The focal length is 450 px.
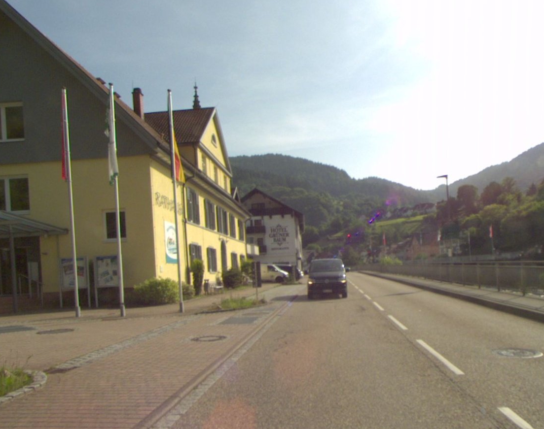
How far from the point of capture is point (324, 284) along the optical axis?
20498mm

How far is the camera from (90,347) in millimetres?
10235

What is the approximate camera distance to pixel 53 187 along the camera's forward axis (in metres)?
21.4

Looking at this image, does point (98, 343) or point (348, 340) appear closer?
point (348, 340)

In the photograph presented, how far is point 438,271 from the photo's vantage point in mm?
27270

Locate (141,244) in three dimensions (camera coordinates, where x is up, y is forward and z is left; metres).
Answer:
(-1.42, 20.61, 5.62)

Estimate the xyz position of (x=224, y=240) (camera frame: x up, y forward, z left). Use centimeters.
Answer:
(-200, 3404, 336)

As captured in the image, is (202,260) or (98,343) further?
(202,260)

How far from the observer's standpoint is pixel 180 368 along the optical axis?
7552 mm

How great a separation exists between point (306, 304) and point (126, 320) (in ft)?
24.5

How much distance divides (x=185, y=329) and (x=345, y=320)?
461 cm

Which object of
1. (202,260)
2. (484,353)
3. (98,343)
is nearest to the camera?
(484,353)

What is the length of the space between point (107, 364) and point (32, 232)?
591 inches

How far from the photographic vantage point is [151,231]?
20.6 m

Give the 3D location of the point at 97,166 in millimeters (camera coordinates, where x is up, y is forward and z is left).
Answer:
(1994, 21283, 7542)

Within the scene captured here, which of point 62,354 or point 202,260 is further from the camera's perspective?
point 202,260

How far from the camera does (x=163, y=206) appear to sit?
2214cm

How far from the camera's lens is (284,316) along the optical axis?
49.0ft

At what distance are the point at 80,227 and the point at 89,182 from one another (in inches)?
78.9

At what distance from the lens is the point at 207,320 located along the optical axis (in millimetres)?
14224

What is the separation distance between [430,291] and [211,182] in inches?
609

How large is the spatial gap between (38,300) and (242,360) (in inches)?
617

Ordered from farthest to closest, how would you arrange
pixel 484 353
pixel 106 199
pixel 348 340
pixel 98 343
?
pixel 106 199
pixel 98 343
pixel 348 340
pixel 484 353
